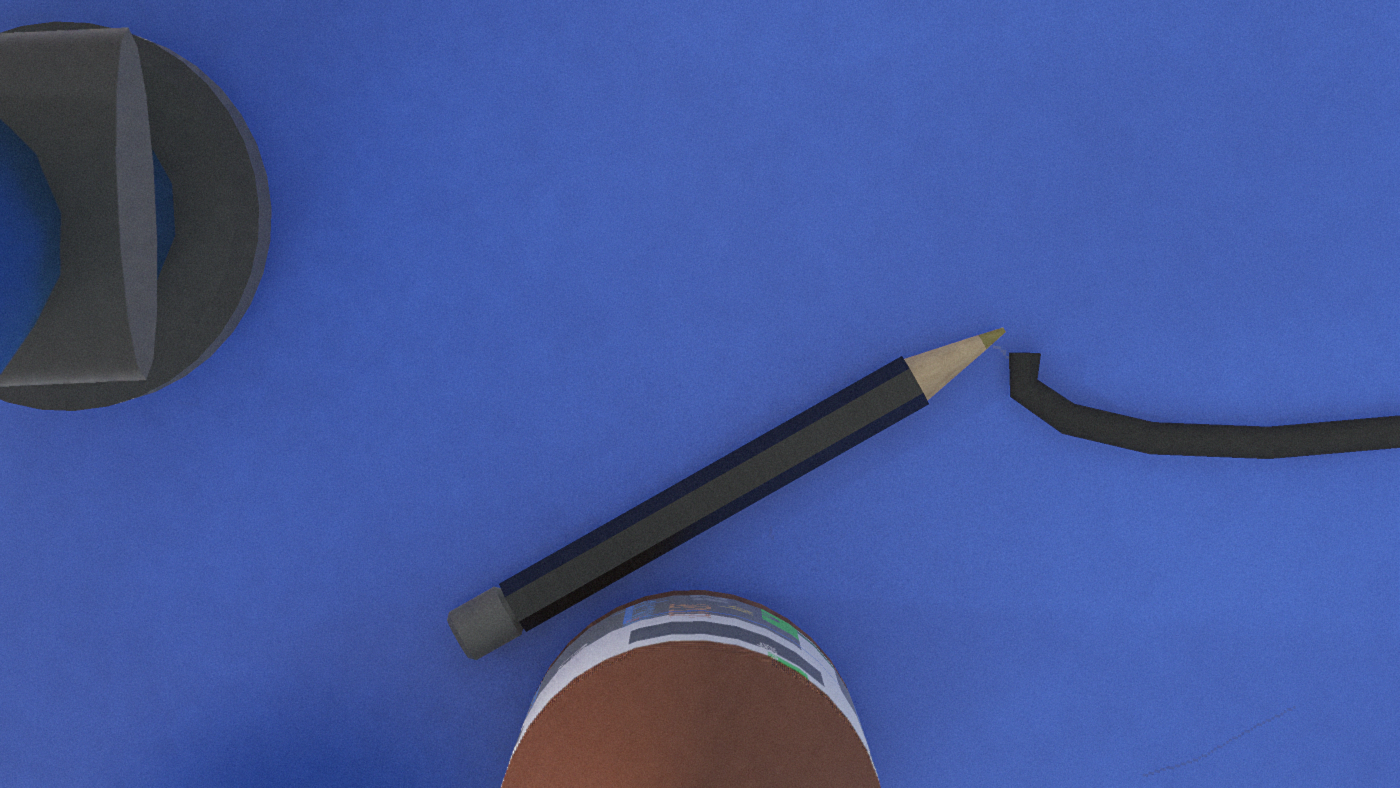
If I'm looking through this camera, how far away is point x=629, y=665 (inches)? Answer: The camera is 32.5 inches from point x=629, y=665.
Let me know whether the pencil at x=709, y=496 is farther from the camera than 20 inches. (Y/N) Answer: Y
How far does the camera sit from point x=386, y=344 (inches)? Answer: That's 38.0 inches.
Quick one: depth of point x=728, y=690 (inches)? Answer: It's 32.1 inches away.
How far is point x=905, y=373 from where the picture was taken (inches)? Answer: Somewhere near 37.7 inches.
